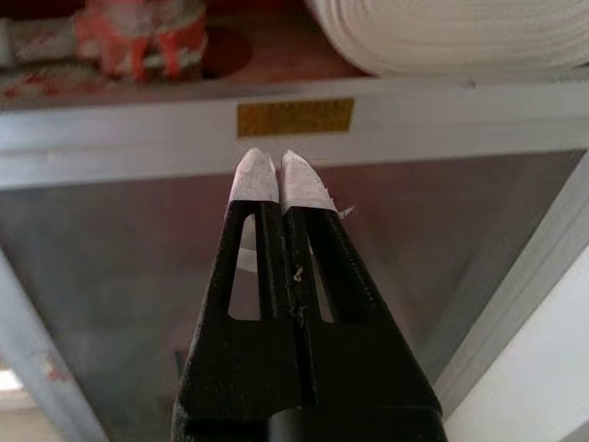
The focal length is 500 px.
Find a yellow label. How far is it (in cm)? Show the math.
Location: (295, 116)
Opposite edges: (236, 121), (351, 115)
Size in pixels = √((351 - 236)² + (121 - 115)²) = 115 px
True size ≈ 9.1 cm
Distance from the camera = focal length · true size / size in pixels = 500 · 9.1 / 115 = 39.6 cm
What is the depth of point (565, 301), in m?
0.60
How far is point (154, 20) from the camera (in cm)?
37.7
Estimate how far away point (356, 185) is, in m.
0.46
